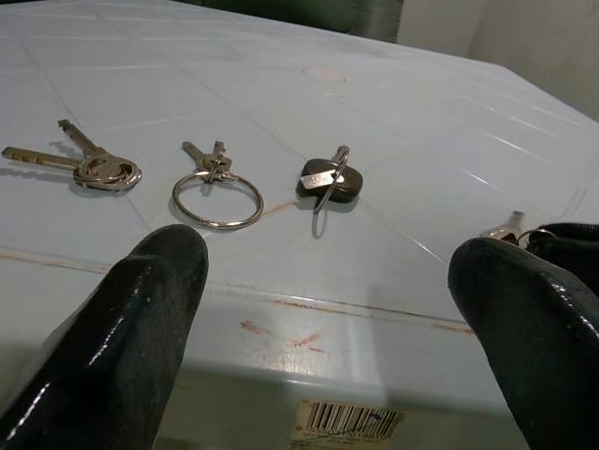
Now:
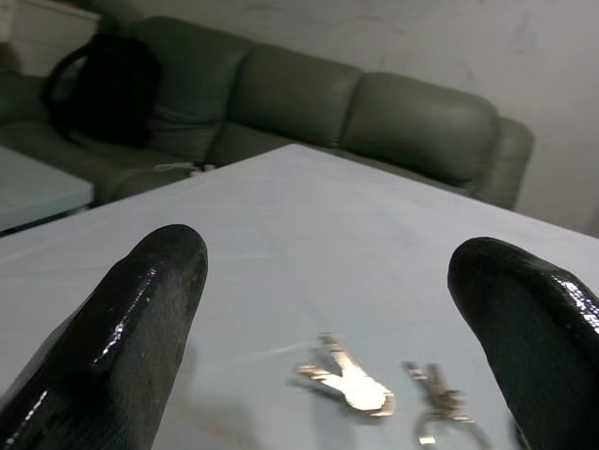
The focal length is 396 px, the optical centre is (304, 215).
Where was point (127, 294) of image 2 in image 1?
on the gripper
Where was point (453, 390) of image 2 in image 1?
[242, 160]
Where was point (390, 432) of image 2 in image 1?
[137, 200]
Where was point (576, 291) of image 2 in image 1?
on the gripper
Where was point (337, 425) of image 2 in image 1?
[59, 200]
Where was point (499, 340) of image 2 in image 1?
on the gripper
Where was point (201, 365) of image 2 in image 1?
out of view
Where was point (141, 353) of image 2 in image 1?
on the gripper
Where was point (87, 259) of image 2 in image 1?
out of view
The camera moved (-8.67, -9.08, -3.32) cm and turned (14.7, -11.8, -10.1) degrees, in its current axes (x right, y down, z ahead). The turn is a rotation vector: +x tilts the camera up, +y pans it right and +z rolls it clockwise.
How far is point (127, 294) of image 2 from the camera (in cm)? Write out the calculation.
Match in image 1: it moves with the camera, so can't triangulate
Depth ≈ 6.6 cm
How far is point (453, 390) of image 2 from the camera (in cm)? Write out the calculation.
Match in image 1: (242, 160)
Lens distortion: small
With the camera's turn undone = (242, 160) rotated by (-14.7, 11.8, 10.1) degrees = (326, 259)
Disparity in y = 259 − 390 = -131 px
Pixels from centre = 259 − 215 = 44 px
Depth = (focal length × move down − pixels from centre × move ahead) / disparity = (396 × (-9.08) − 44 × (-3.32)) / (-131) = (-3595.68 − (-146.08)) / (-131) = -3449.6 / (-131) = 26.3 cm
